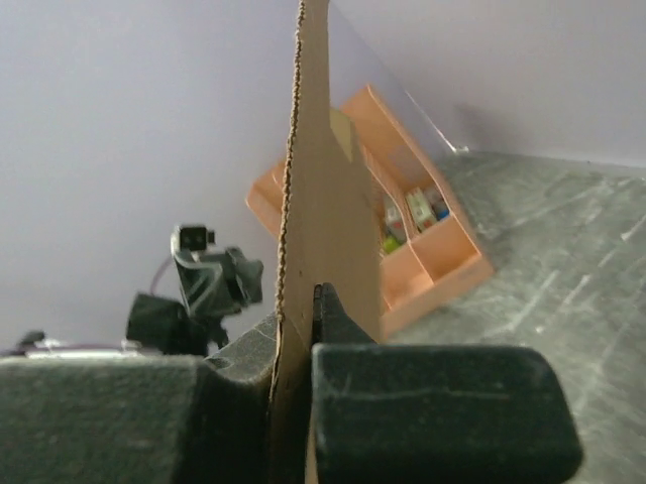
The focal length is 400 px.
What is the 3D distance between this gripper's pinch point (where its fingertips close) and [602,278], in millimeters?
453

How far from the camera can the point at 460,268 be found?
583 millimetres

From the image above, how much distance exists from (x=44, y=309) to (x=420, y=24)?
92.3 centimetres

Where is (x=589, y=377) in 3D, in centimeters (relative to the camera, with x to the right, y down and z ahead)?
(26.6, 14.2, 40.3)

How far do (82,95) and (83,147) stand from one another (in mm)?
97

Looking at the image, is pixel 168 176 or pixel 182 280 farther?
pixel 168 176

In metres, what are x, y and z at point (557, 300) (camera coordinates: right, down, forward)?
(0.280, 0.076, 0.486)

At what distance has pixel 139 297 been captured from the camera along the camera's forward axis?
569 mm

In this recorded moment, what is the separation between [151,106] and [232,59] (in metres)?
0.185

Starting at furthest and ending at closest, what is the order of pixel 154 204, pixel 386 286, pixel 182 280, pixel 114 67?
pixel 154 204, pixel 114 67, pixel 386 286, pixel 182 280

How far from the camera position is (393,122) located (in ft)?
2.320

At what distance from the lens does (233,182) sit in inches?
33.91

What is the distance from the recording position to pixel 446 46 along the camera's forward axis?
2.182ft

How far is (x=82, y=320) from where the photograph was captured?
2.794ft

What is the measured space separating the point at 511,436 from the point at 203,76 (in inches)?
34.39

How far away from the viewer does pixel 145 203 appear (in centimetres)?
82.3

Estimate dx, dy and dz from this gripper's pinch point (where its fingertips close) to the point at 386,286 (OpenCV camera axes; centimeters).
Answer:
(9.5, 6.2, 51.0)

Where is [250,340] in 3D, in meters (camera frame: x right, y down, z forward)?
(-0.018, 0.023, 0.089)

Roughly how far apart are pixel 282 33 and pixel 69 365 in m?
0.889

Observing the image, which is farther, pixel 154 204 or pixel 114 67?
pixel 154 204

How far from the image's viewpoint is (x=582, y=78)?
0.497 m

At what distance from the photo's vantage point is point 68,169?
0.767 m

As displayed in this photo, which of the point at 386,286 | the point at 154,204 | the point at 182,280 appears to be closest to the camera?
the point at 182,280

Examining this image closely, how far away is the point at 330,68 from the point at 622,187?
0.591 metres

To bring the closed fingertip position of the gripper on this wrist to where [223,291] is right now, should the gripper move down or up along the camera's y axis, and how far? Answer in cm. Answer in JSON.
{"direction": "down", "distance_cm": 5.1}

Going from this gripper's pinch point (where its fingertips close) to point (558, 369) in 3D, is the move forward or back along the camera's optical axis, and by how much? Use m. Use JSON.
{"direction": "forward", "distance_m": 0.280}

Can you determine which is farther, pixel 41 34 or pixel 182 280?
pixel 41 34
